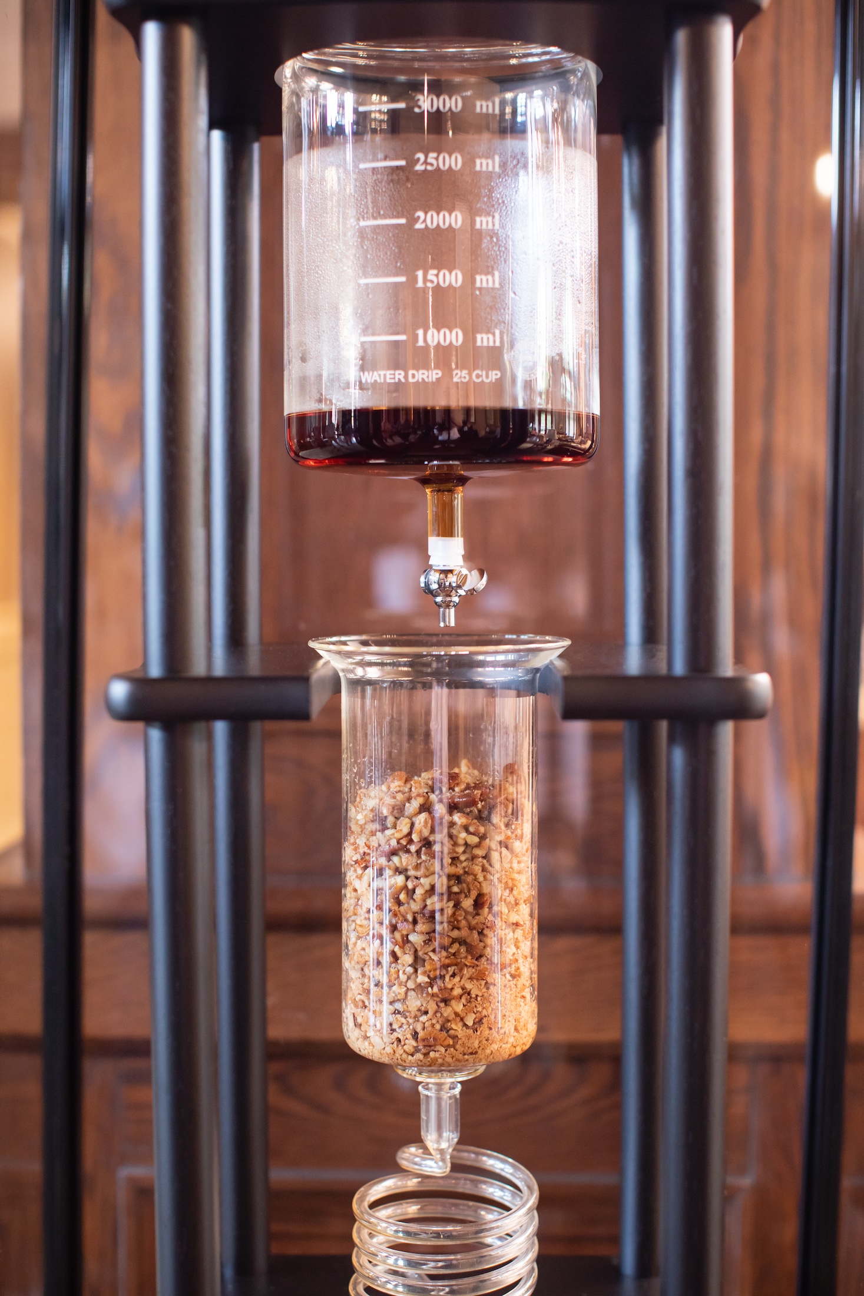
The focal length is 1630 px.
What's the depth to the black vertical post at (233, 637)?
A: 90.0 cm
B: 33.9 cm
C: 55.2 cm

A

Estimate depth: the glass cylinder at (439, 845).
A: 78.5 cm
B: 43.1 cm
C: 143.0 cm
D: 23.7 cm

A

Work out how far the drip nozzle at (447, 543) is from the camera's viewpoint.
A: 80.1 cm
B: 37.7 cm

A

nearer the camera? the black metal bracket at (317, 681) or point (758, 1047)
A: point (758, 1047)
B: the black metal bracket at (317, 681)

B

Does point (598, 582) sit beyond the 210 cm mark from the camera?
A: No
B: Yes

A

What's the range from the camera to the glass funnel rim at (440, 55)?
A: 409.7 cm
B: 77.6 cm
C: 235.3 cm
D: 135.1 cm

B

